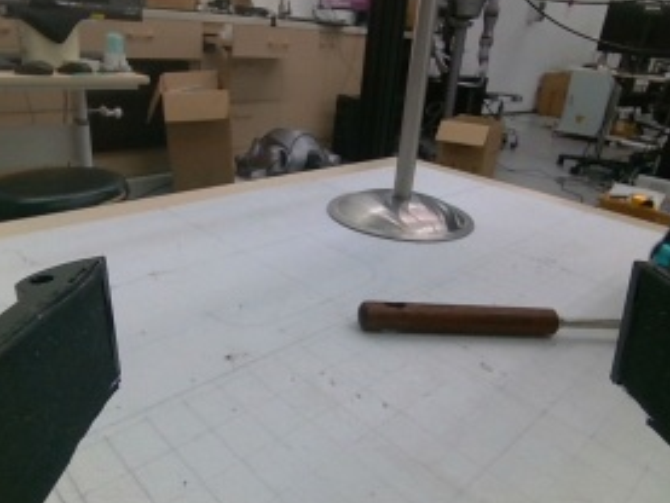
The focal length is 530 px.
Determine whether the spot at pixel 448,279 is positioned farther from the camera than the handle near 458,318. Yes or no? yes
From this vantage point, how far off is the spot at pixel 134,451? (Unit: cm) 22.3 cm
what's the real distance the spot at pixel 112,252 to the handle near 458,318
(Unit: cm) 26.6 cm
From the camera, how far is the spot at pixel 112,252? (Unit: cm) 40.6 cm
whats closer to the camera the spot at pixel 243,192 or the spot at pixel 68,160 the spot at pixel 243,192
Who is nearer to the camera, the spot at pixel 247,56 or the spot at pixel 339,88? the spot at pixel 247,56
